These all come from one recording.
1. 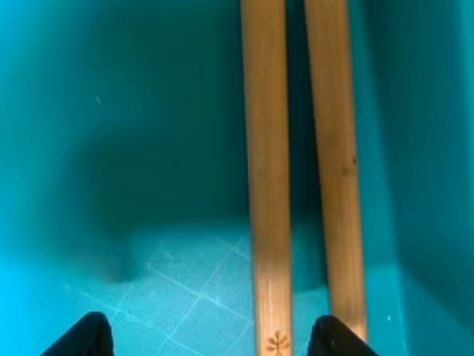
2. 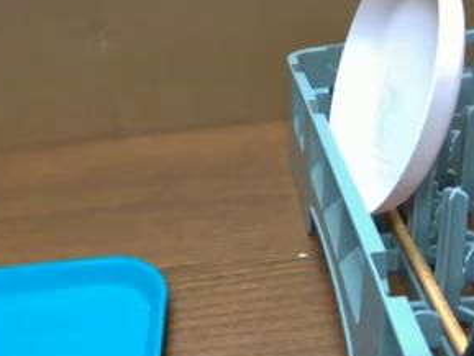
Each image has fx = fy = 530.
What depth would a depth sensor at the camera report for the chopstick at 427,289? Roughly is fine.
0.32 m
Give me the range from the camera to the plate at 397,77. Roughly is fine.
0.39 m
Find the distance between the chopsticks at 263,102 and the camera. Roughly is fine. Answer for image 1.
0.09 m
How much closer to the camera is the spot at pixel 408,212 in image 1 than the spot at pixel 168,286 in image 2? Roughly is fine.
0.28 m
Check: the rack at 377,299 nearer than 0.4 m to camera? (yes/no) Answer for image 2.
Yes
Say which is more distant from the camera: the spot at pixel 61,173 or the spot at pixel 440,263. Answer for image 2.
The spot at pixel 61,173
